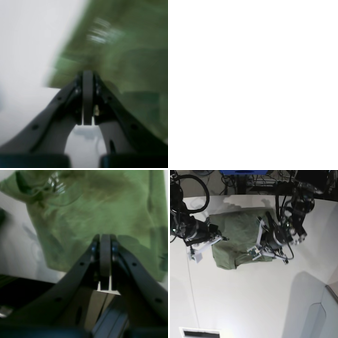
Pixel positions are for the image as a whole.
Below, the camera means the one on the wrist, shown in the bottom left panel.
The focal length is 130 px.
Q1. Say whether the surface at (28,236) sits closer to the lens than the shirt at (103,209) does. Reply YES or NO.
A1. NO.

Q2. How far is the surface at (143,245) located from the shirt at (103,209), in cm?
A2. 8.6

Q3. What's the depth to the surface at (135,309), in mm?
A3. 66

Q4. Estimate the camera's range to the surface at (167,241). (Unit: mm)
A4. 162

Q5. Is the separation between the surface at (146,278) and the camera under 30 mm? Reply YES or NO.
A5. NO.

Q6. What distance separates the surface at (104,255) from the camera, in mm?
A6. 91

